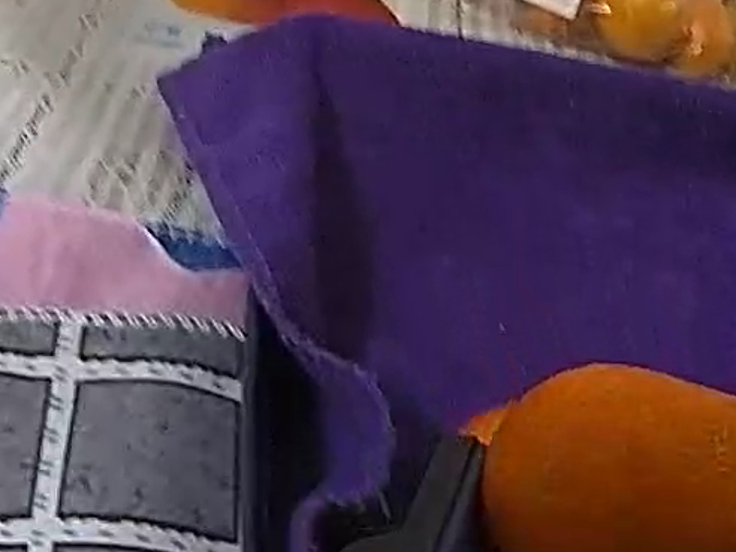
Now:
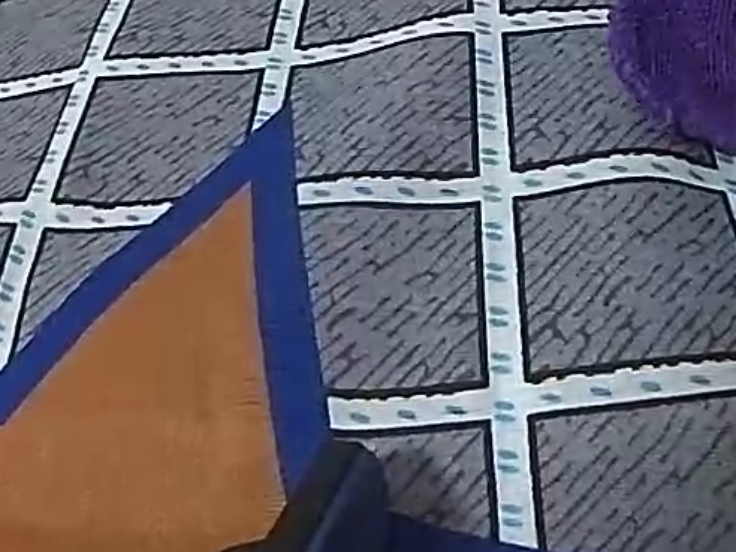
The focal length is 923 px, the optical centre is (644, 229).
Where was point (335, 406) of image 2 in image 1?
out of view
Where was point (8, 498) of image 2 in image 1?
out of view
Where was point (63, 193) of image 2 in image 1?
out of view
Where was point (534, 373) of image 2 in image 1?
out of view
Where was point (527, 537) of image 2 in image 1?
out of view
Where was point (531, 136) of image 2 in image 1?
out of view
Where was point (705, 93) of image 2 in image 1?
out of view
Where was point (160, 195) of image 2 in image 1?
out of view
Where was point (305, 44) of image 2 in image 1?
out of view
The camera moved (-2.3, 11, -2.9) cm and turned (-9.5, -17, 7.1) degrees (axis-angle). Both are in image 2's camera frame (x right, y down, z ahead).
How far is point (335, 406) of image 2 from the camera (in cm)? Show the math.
In image 1: out of view, so can't triangulate
Estimated depth ≈ 12.4 cm
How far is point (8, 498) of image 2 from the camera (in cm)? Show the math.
In image 1: out of view, so can't triangulate
Estimated depth ≈ 10.7 cm
